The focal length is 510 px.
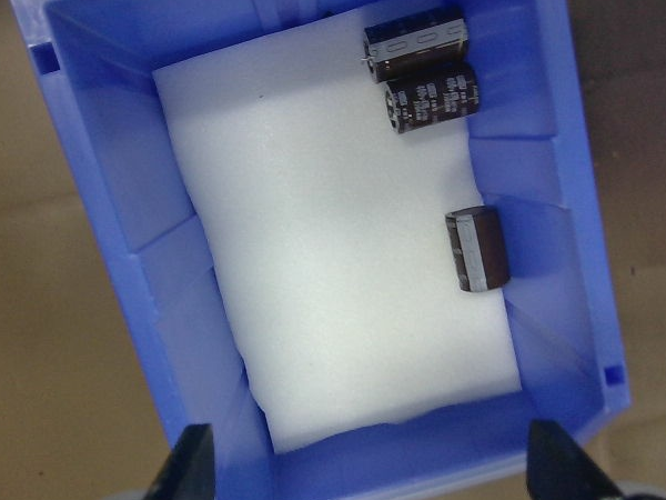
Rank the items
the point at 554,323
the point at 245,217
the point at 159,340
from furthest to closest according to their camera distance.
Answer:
the point at 245,217, the point at 554,323, the point at 159,340

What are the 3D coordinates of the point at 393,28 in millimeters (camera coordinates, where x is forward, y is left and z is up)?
(281, -33, 122)

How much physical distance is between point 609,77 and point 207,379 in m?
0.313

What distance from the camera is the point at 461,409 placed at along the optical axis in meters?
0.351

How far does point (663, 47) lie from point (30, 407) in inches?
19.46

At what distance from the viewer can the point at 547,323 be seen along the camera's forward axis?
27.7 centimetres

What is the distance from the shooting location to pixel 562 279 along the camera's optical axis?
0.245 meters

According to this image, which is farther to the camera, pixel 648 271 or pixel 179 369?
pixel 648 271

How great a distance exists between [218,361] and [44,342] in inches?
5.74

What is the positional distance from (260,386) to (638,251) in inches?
10.94

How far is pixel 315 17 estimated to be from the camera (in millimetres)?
300

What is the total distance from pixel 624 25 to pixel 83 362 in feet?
1.396

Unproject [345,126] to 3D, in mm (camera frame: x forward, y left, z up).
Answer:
(318, -8, 77)

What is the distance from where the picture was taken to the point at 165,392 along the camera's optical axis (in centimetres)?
22.9

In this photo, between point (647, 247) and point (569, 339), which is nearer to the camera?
point (569, 339)

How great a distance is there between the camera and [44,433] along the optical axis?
36.8 cm

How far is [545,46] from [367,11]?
0.430ft

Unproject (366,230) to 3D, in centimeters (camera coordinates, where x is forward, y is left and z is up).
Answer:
(33.3, -2.2, 1.3)

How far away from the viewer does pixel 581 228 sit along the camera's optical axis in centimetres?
21.9

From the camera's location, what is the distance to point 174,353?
0.236 m

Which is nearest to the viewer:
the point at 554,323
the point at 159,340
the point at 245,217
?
the point at 159,340

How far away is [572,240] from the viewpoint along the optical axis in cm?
22.4

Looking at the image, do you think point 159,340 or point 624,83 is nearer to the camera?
point 159,340
